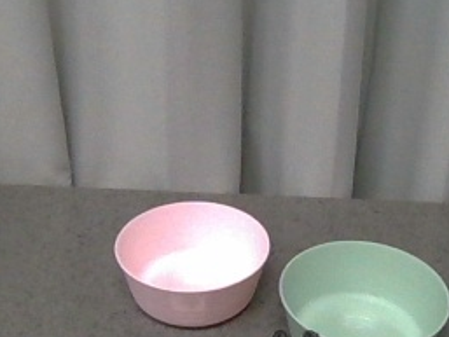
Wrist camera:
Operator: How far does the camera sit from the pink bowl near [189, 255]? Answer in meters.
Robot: 0.596 meters
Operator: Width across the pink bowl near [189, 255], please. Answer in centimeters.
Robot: 11.5 centimeters
